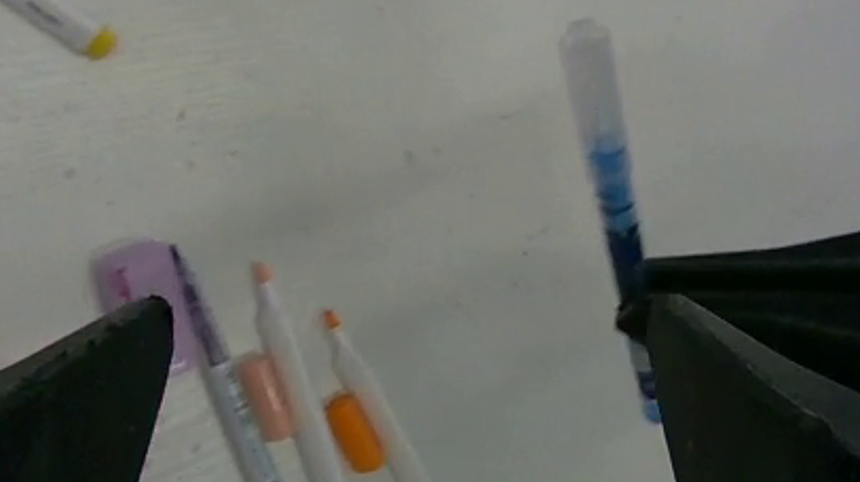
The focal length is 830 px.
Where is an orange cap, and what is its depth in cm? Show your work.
Location: (351, 425)
Opposite edges: (334, 395), (372, 470)
Size in pixels = sqrt((372 - 334)**2 + (470 - 395)**2) = 84 px
Actual size ~ 3.4 cm
Distance from the camera = focal length * actual size / size in pixels = 830 * 3.4 / 84 = 33.6 cm
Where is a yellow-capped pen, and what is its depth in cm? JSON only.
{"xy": [79, 28], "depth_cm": 27.2}
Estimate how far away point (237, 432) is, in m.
0.296
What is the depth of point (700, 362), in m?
0.120
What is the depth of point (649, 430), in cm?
43.8
